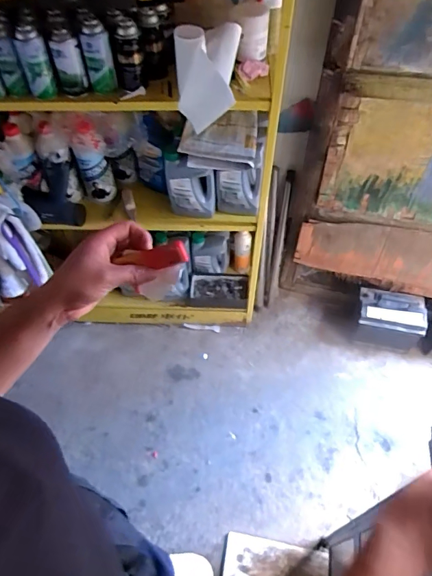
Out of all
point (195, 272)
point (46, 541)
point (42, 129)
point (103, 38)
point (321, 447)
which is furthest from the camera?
point (195, 272)

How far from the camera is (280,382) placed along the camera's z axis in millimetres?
1633

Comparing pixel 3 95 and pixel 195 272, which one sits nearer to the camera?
pixel 3 95

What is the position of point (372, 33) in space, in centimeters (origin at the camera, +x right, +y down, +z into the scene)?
(38.9, -63.4, 110.1)

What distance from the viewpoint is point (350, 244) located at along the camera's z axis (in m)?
1.583

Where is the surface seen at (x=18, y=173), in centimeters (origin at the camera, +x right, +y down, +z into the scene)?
(-58.4, -33.8, 123.8)

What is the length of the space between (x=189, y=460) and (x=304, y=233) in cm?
93.2

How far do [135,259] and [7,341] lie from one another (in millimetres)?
165

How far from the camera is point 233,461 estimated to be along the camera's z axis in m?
1.471

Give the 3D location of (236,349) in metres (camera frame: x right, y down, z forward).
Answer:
(0.085, 0.259, 1.757)

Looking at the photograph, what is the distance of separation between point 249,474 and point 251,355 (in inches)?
18.71

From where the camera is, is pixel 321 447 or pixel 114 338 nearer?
pixel 321 447

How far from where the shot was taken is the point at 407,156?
1295 mm

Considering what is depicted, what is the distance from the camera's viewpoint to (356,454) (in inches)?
57.81

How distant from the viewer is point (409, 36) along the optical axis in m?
1.076

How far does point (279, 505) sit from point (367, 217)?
3.379ft

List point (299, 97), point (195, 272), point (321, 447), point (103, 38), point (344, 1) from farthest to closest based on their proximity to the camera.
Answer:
point (195, 272) > point (321, 447) > point (299, 97) > point (344, 1) > point (103, 38)

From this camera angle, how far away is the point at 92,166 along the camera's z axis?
125.6 cm

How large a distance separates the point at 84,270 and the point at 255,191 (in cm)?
93.7

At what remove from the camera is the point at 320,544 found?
127.7 centimetres

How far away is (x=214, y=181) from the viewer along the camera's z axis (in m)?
1.227

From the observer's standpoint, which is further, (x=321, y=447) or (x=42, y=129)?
(x=321, y=447)

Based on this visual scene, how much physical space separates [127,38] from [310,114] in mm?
629
